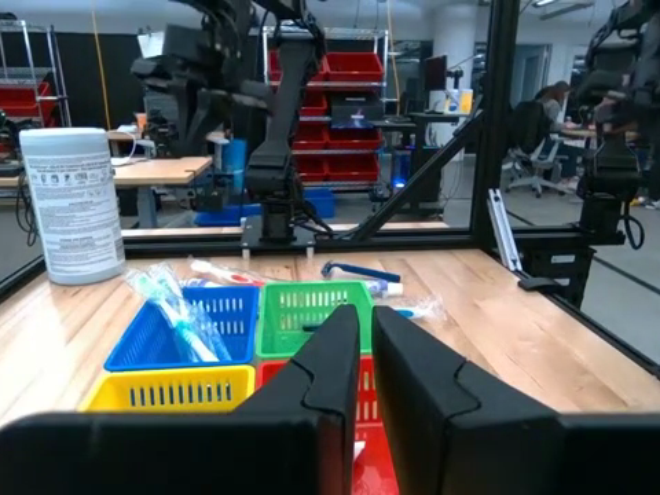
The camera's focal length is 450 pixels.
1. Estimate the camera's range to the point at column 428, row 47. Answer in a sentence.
The picture puts the point at column 428, row 47 at a depth of 4.257 metres.
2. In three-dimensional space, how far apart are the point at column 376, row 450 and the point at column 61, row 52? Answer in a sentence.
Measured in 3D, the distance from the point at column 376, row 450 to the point at column 61, row 52 is 4.697 metres.
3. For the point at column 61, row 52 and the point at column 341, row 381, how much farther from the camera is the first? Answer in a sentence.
With the point at column 341, row 381 set to zero depth, the point at column 61, row 52 sits at 3.828 metres.
